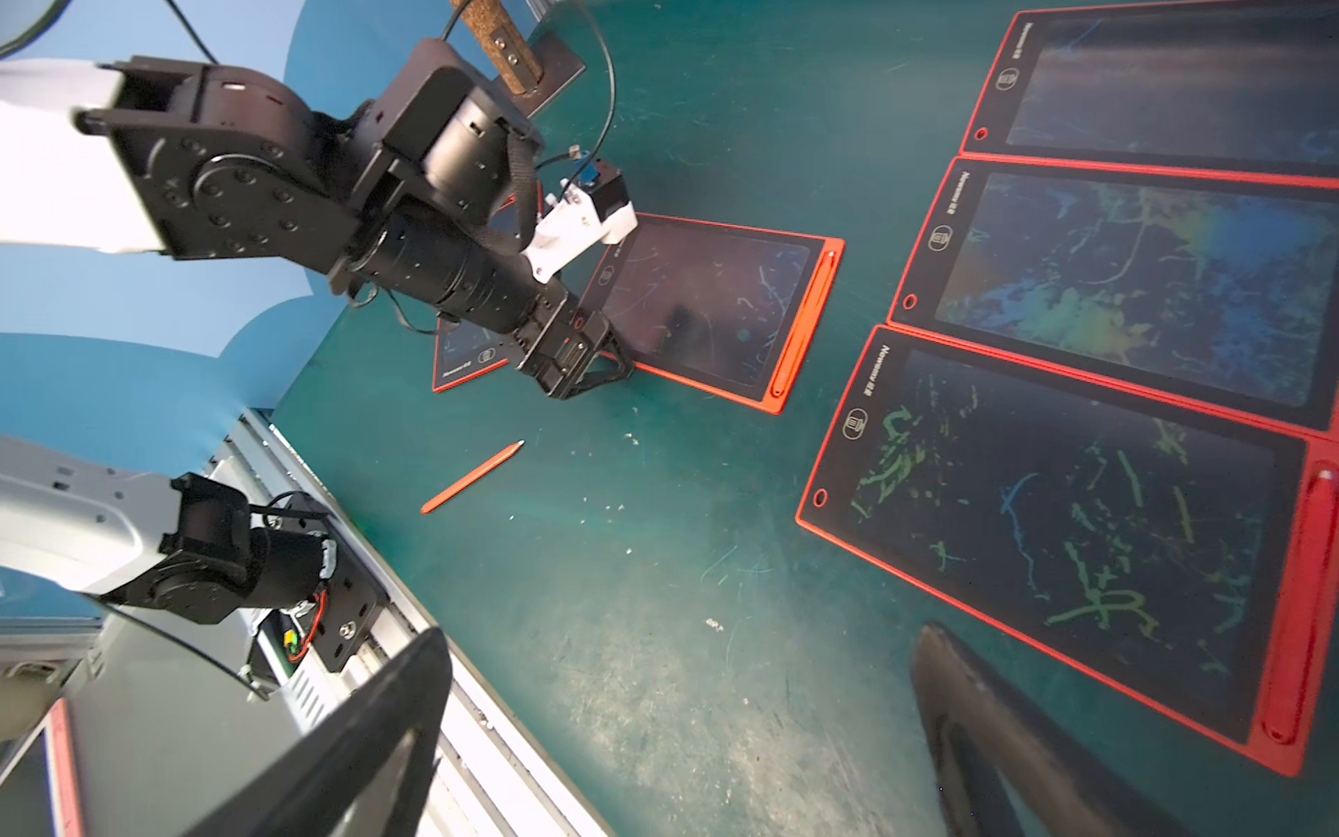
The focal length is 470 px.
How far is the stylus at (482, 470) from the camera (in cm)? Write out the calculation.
Physical span ≈ 12.1 cm
Edge pixels: (421, 513), (523, 442)
Span in the image = √((523 − 421)² + (513 − 442)²) = 124 px
Distance = focal length × physical span ÷ span in the image = 470 × 12.1 ÷ 124 = 45.9 cm
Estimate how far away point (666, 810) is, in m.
0.281
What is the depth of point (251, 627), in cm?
47.6
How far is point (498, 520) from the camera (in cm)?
40.8
